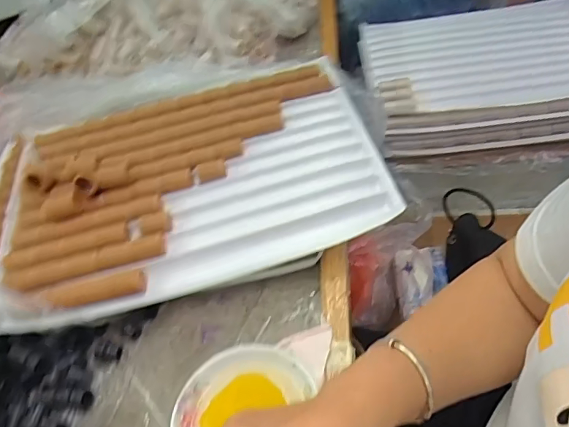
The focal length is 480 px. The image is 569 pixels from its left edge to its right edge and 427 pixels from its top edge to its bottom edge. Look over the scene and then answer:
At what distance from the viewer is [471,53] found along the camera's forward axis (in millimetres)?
911

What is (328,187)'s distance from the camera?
535 mm

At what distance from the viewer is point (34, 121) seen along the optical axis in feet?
2.213

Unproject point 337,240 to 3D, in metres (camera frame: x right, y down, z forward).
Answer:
(0.055, 0.028, 0.493)

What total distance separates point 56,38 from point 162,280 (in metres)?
0.542

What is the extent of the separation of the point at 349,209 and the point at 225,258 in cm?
14.1

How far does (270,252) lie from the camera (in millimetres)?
501

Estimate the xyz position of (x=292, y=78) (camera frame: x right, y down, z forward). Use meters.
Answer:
(0.011, -0.189, 0.666)

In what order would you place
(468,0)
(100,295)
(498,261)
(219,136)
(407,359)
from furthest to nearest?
1. (468,0)
2. (219,136)
3. (100,295)
4. (498,261)
5. (407,359)

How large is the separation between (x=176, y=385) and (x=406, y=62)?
0.742 metres

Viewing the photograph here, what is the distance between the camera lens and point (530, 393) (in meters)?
0.270

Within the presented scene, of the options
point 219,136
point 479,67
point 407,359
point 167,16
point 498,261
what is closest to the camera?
point 407,359

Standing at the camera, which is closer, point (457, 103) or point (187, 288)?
point (187, 288)

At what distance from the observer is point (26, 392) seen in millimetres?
497

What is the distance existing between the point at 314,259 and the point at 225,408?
172mm

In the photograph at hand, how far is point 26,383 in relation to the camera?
0.499m

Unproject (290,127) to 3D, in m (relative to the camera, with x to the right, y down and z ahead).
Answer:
(0.009, -0.111, 0.613)

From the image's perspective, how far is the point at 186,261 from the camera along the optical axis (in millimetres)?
506

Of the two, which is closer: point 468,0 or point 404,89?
point 404,89

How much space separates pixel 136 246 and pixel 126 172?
0.364 ft

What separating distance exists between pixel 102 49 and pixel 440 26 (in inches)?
26.57

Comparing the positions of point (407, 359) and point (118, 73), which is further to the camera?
point (118, 73)

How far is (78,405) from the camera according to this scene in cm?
48.6
